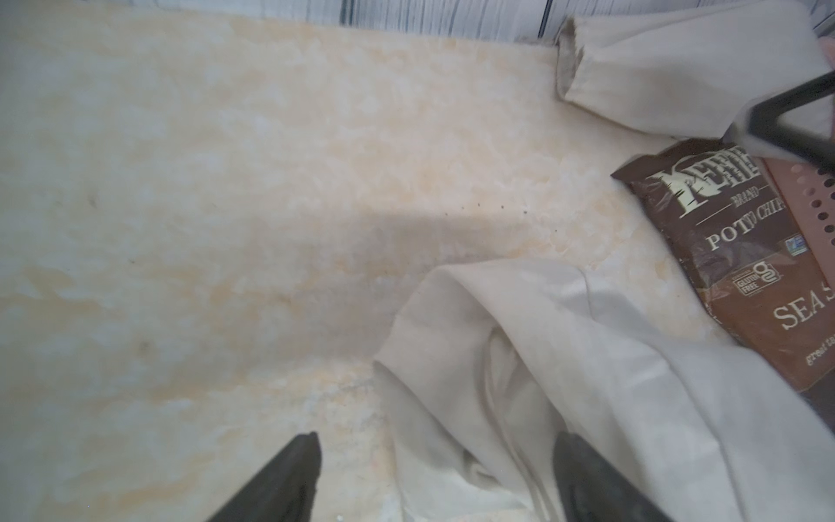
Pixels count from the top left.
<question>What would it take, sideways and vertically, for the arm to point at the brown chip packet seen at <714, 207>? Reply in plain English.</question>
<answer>Aligning the claw with the brown chip packet seen at <714, 207> in the end effector's frame takes 268 mm to the right and 20 mm up.</answer>
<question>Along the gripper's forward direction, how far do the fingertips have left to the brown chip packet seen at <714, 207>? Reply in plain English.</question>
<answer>The gripper's remaining advance to be level with the brown chip packet seen at <714, 207> is 208 mm.</answer>
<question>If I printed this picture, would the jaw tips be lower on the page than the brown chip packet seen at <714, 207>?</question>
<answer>Yes.</answer>
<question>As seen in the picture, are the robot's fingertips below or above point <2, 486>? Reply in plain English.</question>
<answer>The robot's fingertips appear above point <2, 486> in the picture.</answer>
